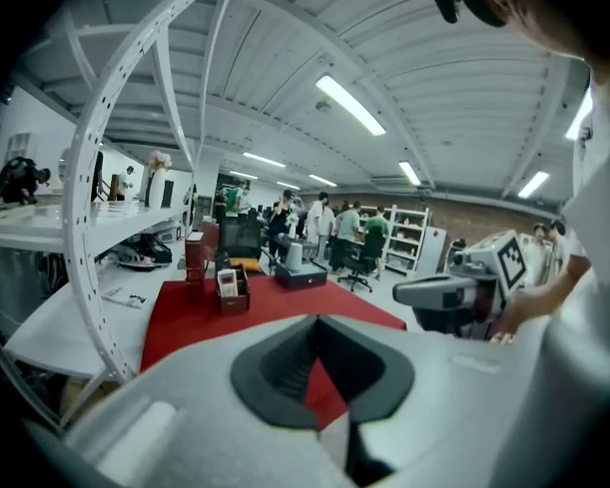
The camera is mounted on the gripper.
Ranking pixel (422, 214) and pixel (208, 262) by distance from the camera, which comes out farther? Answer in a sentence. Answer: In this photo, of pixel (422, 214) and pixel (208, 262), the more distant one is pixel (422, 214).
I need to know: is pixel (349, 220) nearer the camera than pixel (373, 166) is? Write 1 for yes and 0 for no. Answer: 1
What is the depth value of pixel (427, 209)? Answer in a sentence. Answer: Pixel (427, 209) lies at roughly 326 cm from the camera.
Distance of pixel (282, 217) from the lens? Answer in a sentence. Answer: In camera coordinates, pixel (282, 217) has a depth of 260 cm.
